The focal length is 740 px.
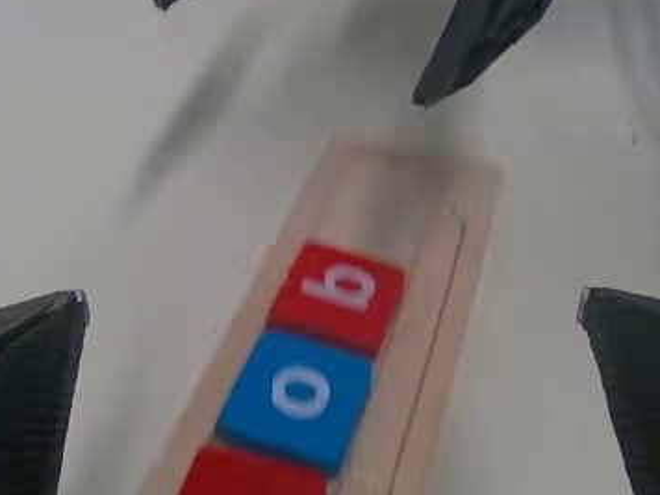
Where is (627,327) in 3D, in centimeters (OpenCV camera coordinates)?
(3.8, 1.0, 9.6)

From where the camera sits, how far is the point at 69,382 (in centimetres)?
9.4

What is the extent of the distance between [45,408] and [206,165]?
16.7 centimetres

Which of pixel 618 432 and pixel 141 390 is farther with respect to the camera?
pixel 141 390

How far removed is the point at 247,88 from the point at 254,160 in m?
0.04

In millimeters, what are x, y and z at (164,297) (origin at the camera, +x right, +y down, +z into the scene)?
(-47, 14, 204)

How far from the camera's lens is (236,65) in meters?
0.28

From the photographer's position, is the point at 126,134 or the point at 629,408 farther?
the point at 126,134

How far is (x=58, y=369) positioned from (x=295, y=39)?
23.6 cm

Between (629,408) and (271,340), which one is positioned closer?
(629,408)

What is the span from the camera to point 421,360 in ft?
0.64

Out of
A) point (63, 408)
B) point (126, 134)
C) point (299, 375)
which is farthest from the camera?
point (126, 134)

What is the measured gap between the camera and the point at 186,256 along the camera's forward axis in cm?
21.5

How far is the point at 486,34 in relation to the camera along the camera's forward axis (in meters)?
0.17

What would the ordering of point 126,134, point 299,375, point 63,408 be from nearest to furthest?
1. point 63,408
2. point 299,375
3. point 126,134

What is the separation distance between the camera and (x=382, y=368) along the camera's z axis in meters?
0.19

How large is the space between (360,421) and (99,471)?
64 mm

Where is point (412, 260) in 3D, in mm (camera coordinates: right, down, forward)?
(24, 4, 219)

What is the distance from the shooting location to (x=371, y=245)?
222 millimetres

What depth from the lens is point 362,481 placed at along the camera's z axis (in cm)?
17.1

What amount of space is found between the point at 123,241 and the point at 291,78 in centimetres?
10.2

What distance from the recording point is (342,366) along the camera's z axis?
183mm

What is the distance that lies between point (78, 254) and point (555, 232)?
0.15m
